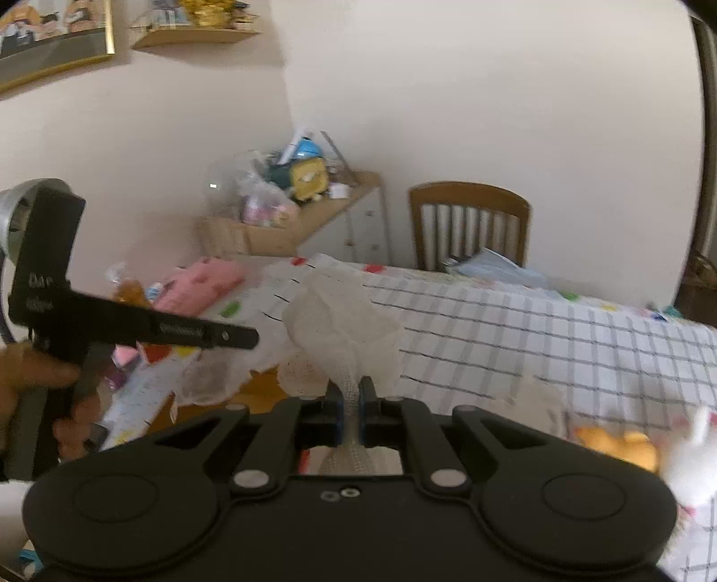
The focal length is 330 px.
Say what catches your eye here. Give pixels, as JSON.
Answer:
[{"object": "white mesh cloth", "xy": [345, 331]}]

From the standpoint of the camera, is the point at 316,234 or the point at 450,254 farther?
the point at 450,254

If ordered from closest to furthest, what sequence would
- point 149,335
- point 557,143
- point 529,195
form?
point 149,335
point 557,143
point 529,195

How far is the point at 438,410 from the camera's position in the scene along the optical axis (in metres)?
0.373

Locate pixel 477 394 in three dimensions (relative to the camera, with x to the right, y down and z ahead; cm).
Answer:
(15.4, 10.8, 38.1)

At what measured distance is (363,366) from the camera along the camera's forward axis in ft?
0.464

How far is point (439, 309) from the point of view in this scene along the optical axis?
0.532 metres

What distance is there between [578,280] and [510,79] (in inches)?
30.72

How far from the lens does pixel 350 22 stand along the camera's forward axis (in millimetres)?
892

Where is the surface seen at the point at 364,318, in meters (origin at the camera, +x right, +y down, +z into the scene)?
(0.006, 0.006, 0.159)

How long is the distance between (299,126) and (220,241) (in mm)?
681

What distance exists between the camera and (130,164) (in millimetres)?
676

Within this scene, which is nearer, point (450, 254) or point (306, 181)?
point (306, 181)

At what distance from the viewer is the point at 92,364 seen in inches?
6.12

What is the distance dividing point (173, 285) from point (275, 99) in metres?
0.842

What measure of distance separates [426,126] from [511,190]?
1.232 feet

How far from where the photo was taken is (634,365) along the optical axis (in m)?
0.345

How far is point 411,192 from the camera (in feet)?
3.708
